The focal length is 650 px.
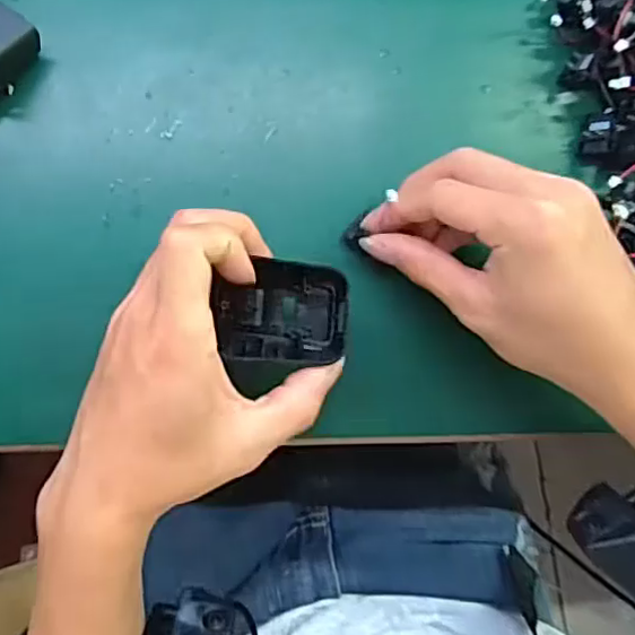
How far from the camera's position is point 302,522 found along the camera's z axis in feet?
1.57

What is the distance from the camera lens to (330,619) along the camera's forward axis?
16.84 inches

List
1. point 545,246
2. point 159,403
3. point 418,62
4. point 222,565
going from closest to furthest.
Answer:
point 159,403
point 545,246
point 418,62
point 222,565

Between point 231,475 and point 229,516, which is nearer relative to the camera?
point 231,475

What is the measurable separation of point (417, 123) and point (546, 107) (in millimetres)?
76

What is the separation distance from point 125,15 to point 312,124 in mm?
122

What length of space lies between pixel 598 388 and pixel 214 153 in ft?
0.67

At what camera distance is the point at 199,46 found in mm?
332

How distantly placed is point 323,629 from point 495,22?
361mm

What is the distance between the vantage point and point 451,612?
45.8 centimetres

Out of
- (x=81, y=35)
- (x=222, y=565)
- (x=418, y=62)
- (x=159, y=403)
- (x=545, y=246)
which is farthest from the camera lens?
(x=222, y=565)

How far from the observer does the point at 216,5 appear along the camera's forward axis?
33.4 centimetres

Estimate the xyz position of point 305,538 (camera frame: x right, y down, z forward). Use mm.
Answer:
(-14, 140, 479)

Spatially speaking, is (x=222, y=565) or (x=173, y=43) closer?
(x=173, y=43)

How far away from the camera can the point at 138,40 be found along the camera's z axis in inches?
12.79

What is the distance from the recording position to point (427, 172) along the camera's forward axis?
1.054 feet

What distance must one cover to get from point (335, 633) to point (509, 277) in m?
0.24

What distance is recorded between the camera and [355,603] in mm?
435

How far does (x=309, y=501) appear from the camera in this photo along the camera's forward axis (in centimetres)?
47.7

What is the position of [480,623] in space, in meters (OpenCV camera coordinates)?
(0.088, 0.172, 0.462)

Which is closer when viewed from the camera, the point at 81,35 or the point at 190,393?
the point at 190,393

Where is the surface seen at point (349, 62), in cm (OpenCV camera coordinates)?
(1.8, -14.3, 35.0)

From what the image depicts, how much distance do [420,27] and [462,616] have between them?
1.146ft
